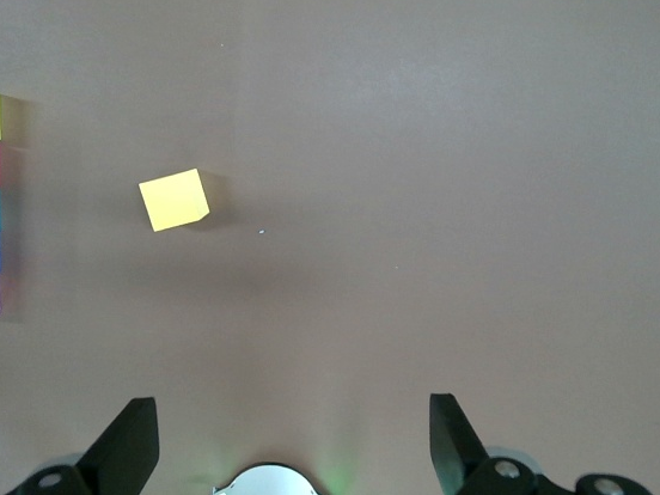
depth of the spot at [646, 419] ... 73cm
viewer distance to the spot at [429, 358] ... 69cm
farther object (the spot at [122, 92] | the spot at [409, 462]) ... The spot at [409, 462]
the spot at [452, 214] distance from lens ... 64cm
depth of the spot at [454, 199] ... 64cm
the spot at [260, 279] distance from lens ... 66cm
